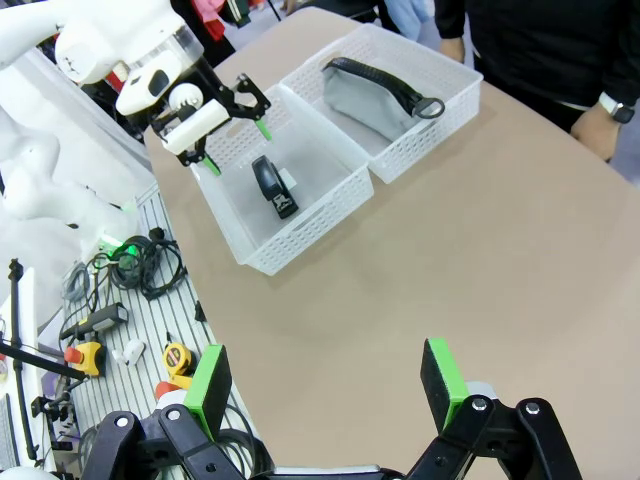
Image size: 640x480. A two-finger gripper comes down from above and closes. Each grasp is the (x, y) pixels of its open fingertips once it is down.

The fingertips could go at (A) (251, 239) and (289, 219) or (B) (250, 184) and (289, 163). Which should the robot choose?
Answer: B

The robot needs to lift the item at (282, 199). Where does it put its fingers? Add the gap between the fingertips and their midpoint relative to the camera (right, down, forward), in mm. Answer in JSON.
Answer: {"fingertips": [[257, 198], [293, 174]], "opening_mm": 69, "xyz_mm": [-71, -98, 568]}

